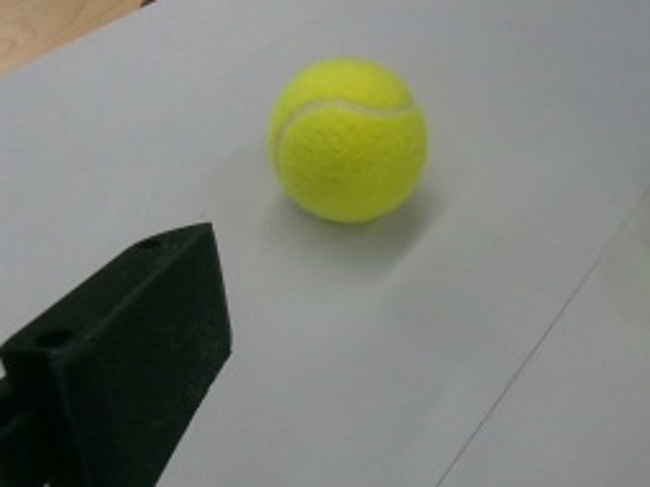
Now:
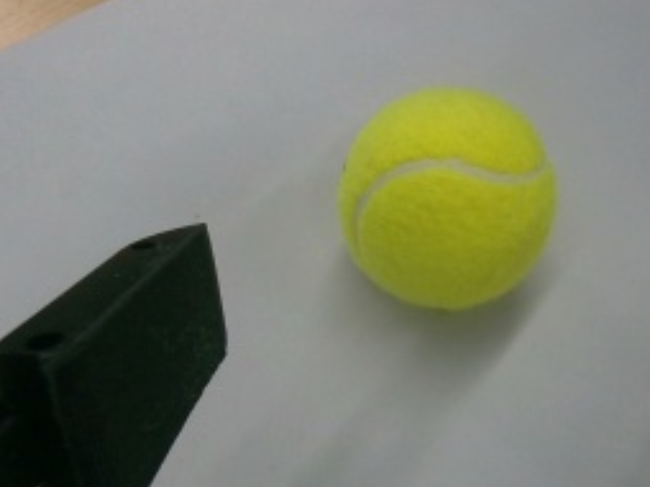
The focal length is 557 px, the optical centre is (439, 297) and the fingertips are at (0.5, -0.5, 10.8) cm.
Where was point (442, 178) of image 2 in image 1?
[329, 111]
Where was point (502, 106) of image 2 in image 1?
[379, 68]
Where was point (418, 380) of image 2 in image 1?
[343, 287]
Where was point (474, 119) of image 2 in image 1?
[354, 74]
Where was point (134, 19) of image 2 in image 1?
[122, 39]
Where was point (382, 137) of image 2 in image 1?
[290, 90]
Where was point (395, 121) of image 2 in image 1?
[300, 79]
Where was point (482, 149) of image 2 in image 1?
[358, 92]
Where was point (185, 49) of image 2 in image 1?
[162, 59]
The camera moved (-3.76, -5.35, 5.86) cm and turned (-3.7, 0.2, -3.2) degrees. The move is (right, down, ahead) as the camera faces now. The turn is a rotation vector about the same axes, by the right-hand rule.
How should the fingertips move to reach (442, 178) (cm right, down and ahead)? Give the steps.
In image 1: (329, 111)
Lens distortion: small
Corrected for the turn = (329, 111) rotated by (3.7, -0.2, 3.2) degrees = (336, 64)
Disparity in y = 64 - 178 = -114 px
Pixels from centre = 64 - 297 = -233 px
Depth = (focal length * move down - pixels from centre * move ahead) / disparity = (557 * (-5.35) - (-233) * 5.86) / (-114) = (-2979.95 - (-1365.38)) / (-114) = -1614.57 / (-114) = 14.2 cm
Right of the camera = (x - centre x) * depth / focal length = (442 - 439) * 14.2 / 557 = 0.1 cm
Down from the camera = (y - centre y) * depth / focal length = (178 - 297) * 14.2 / 557 = -3.0 cm
From the fingertips = (right, down, depth) - fingertips = (0.1, -3.0, 14.2) - (0.5, -0.5, 10.8) = (-0.4, -2.5, 3.4) cm
Is that point where the fingertips would close? no
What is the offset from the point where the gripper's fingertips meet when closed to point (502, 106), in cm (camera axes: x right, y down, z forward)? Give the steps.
In image 1: (379, 68)
Lens distortion: small
Corrected for the turn = (379, 68) rotated by (3.7, -0.2, 3.2) degrees = (390, 21)
Disparity in x = 390 - 502 = -112 px
Pixels from centre = 390 - 439 = -49 px
Depth = (focal length * move right - pixels from centre * move ahead) / disparity = (557 * (-3.76) - (-49) * 5.86) / (-112) = (-2094.32 - (-287.14)) / (-112) = -1807.18 / (-112) = 16.1 cm
Right of the camera = (x - centre x) * depth / focal length = (502 - 439) * 16.1 / 557 = 1.8 cm
Down from the camera = (y - centre y) * depth / focal length = (106 - 297) * 16.1 / 557 = -5.5 cm
From the fingertips = (right, down, depth) - fingertips = (1.8, -5.5, 16.1) - (0.5, -0.5, 10.8) = (1.3, -5.0, 5.3) cm
Is that point where the fingertips would close? no
